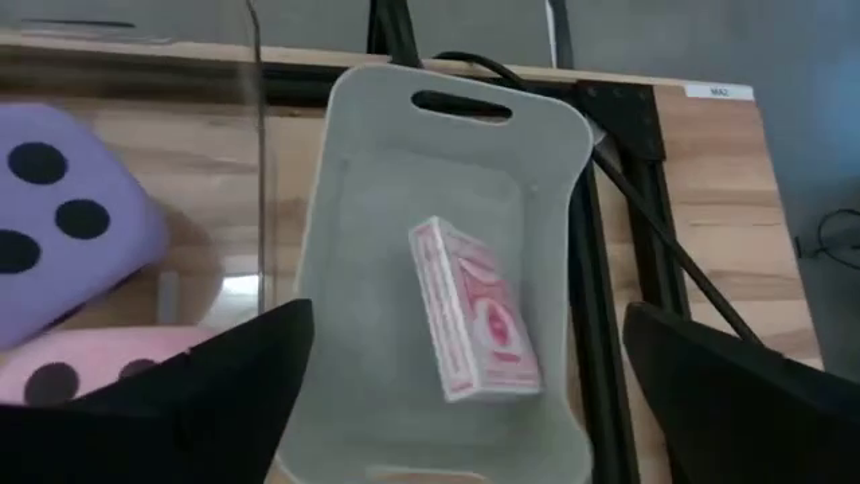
To be level with the grey tray at pixel (352, 288), the gripper must still advance 0.14 m.
The TCP must translate sideways to align with the grey tray at pixel (352, 288), by 0.06 m to the left.
